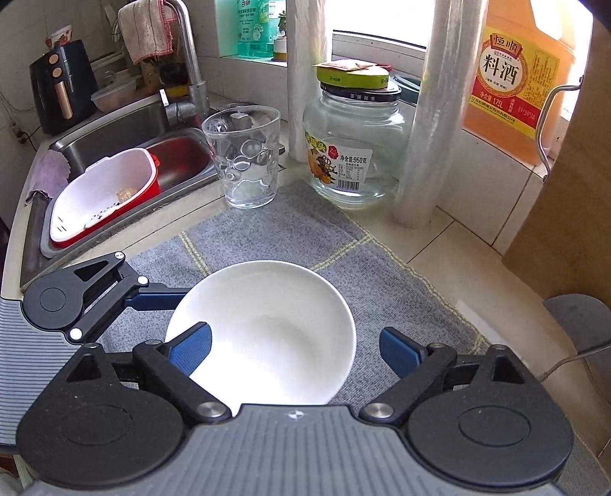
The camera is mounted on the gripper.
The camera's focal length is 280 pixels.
From the camera's point of view, is the surface at 243,168 or the surface at 244,280 farther away?

the surface at 243,168

Range to the surface at 456,124 in inches?

about 7.9 inches

Looking at this photo, what's the depth of the surface at 376,301 in inches?

about 9.1 inches

What's the additional depth of the surface at 180,202 compared with the surface at 488,316 in inches?

about 4.3 inches

